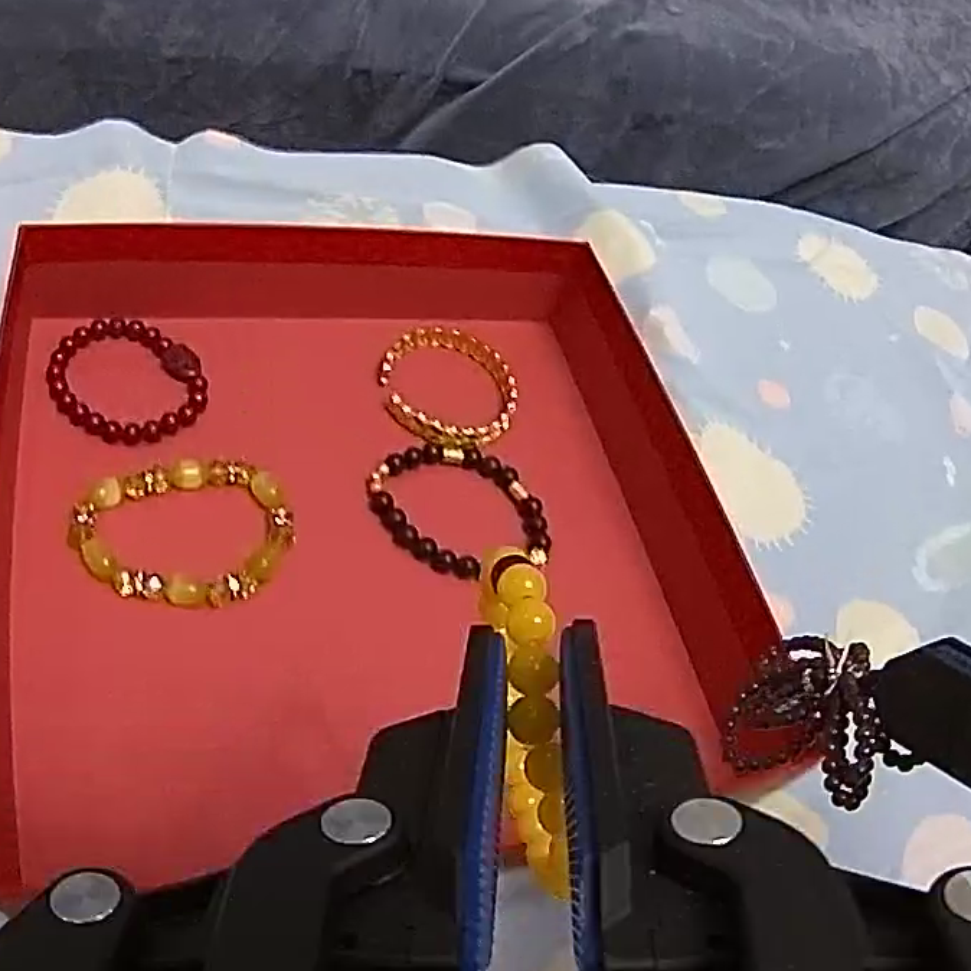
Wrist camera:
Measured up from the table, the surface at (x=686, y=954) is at 19 cm.
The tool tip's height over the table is 15 cm.
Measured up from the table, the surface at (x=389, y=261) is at 3 cm.
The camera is 26 cm above the table.
